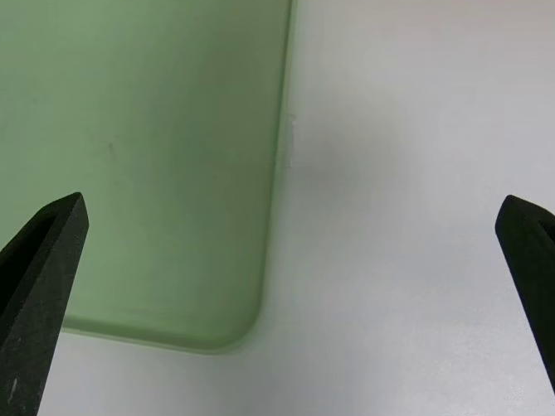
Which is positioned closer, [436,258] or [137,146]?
[436,258]

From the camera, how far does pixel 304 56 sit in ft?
1.03

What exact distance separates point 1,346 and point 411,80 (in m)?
0.27

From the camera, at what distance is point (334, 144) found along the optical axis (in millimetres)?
307

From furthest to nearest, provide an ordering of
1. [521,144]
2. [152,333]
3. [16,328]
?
[152,333] → [521,144] → [16,328]

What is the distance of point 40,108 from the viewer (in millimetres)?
339

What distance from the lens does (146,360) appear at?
12.35 inches

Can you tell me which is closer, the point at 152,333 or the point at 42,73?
the point at 152,333

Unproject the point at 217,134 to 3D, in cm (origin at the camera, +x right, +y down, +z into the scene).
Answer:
(-3.6, -4.3, 31.7)

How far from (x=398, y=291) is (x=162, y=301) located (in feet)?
0.45

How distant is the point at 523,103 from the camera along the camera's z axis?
11.54 inches

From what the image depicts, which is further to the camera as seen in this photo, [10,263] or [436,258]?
[436,258]

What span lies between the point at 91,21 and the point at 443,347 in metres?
0.29

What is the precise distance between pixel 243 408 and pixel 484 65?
0.757ft

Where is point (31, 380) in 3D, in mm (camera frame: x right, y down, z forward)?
(-41, 29, 85)

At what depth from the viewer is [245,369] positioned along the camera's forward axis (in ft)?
1.00

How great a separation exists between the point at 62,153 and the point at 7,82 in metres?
0.06

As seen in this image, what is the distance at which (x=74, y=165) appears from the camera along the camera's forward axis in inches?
13.03

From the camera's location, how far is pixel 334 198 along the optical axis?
30.4cm

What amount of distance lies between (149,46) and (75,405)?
0.741 ft

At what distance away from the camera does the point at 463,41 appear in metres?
0.30

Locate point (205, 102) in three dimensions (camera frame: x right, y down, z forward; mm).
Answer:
(-44, -62, 320)

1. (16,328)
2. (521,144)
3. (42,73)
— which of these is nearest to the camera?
(16,328)
